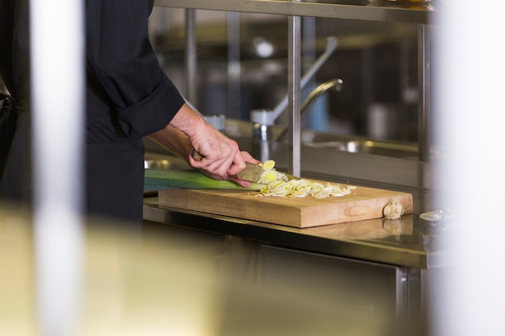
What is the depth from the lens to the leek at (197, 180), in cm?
351.8
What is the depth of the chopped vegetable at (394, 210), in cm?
333.8
